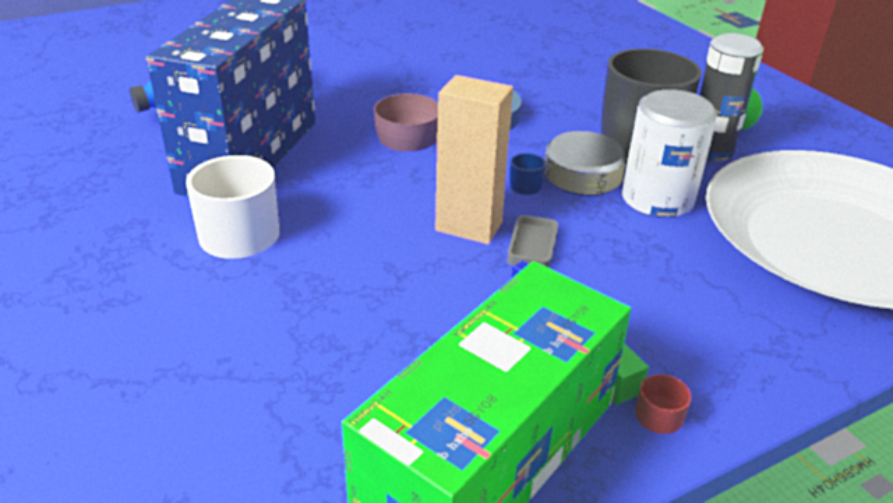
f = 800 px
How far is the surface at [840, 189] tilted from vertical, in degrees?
60 degrees
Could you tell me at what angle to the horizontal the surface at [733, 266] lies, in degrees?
0 degrees
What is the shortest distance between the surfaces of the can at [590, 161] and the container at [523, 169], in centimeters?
0.7 centimetres
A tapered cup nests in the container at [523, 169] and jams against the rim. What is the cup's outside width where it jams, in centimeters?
3.3 centimetres
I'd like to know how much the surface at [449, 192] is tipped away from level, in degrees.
90 degrees
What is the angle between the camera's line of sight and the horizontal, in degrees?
37 degrees
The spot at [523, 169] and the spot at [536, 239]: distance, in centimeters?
8.8 centimetres
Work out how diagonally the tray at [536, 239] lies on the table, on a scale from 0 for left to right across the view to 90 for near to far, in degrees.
77 degrees
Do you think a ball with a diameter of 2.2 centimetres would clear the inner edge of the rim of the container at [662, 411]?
yes
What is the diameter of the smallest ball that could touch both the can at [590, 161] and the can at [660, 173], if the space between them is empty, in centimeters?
0.6 centimetres
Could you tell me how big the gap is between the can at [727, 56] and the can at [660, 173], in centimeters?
6.7 centimetres
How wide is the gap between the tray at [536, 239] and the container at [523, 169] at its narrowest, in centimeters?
5.3 centimetres
